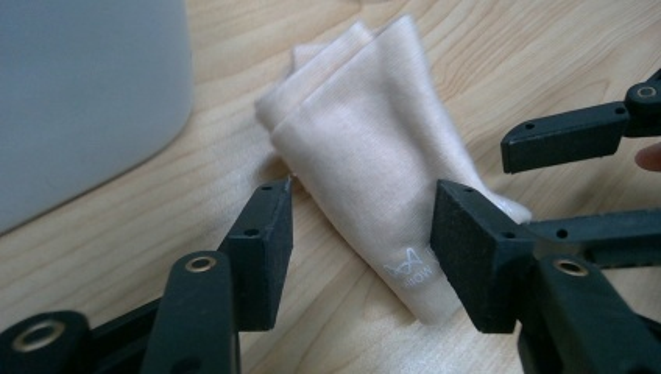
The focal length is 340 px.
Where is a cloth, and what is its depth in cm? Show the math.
Position in the image: (365, 139)
Edge pixels: (325, 211), (455, 132)
Apparent span = √((455 − 325)² + (211 − 132)²) = 152 px
Physical span ≈ 4.9 cm
Distance from the camera = focal length × physical span ÷ apparent span = 340 × 4.9 ÷ 152 = 11.0 cm
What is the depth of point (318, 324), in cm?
11.0
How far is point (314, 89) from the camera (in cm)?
9.6
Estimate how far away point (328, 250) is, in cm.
12.2
